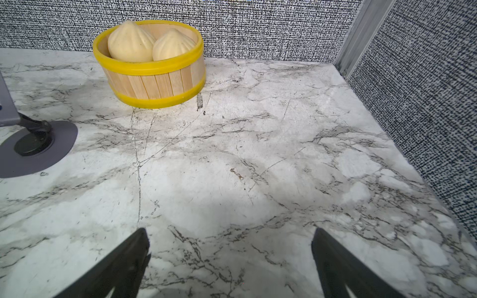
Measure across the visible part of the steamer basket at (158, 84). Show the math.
True size ≈ 14.3 cm
Edge pixels: (103, 69), (203, 59)
Apparent size = √((203 - 103)² + (69 - 59)²) = 100 px
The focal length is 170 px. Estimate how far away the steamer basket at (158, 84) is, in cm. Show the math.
Distance = focal length × true size / apparent size = 170 × 14.3 / 100 = 24.3 cm
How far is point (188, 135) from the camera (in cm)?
23.3
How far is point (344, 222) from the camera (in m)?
0.170
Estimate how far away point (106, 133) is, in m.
0.229
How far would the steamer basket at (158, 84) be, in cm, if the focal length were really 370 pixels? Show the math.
Distance = focal length × true size / apparent size = 370 × 14.3 / 100 = 52.9 cm
